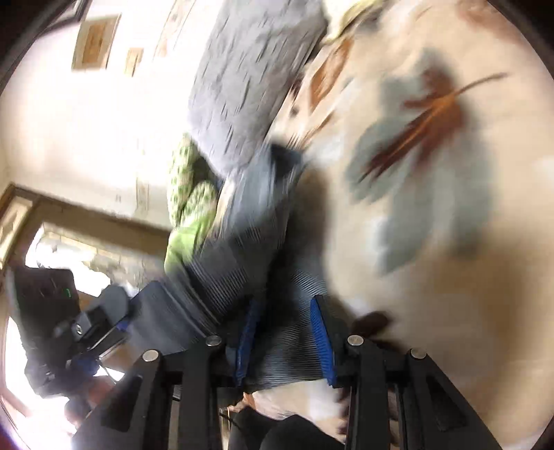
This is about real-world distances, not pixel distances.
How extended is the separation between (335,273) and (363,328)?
4.2 centimetres

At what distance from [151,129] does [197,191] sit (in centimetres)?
52.8

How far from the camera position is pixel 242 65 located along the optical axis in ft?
1.115

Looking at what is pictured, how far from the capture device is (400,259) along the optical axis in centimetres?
9.5

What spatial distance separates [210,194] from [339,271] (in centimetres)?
73.4

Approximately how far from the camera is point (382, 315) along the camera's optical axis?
97 mm

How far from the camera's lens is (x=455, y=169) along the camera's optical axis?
2.86 inches

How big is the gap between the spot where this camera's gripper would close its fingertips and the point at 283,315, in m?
0.015

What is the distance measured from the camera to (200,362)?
0.210 feet

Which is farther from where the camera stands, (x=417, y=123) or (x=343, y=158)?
(x=343, y=158)

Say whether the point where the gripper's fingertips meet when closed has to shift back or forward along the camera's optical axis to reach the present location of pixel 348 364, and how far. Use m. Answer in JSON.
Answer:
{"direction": "back", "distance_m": 0.063}

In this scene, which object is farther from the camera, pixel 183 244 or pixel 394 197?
pixel 183 244

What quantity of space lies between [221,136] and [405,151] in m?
0.504

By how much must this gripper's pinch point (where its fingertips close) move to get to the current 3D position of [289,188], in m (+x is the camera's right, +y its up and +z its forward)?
(0.006, 0.083, 0.043)

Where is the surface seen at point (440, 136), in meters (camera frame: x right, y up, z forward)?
(0.088, 0.059, 0.081)

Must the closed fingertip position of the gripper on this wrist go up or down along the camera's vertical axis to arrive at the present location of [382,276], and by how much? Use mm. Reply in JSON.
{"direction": "up", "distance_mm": 19}

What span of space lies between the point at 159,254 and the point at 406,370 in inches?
57.68

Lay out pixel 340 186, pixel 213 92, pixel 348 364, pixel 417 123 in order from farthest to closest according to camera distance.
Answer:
pixel 213 92 > pixel 340 186 > pixel 417 123 > pixel 348 364

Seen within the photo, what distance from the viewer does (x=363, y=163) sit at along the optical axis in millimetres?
128

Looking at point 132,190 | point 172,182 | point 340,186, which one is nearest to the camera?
point 340,186

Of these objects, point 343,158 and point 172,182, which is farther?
point 172,182

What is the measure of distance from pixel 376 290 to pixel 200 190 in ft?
2.602

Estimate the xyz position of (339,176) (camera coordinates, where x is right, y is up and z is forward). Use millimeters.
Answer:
(45, 51, 152)

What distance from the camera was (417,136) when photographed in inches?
3.78

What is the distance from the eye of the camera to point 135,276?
1.094 meters

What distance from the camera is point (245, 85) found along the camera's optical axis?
369 mm

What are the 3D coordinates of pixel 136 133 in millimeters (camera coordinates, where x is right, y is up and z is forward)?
(-782, 600, 841)
